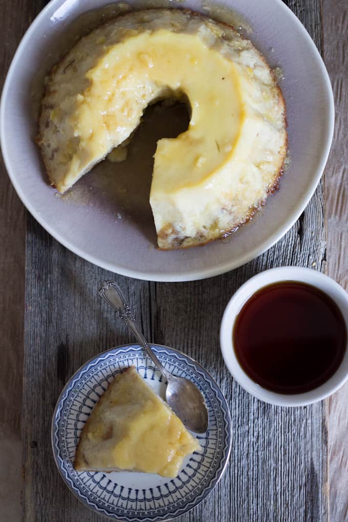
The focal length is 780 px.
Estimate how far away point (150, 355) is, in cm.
60.7
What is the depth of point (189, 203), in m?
0.57
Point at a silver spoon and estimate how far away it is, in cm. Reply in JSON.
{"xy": [176, 385], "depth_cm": 61.2}
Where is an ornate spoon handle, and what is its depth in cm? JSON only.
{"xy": [128, 318], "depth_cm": 61.0}
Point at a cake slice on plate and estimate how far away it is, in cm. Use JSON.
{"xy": [133, 432], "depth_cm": 58.6}
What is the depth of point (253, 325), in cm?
60.4
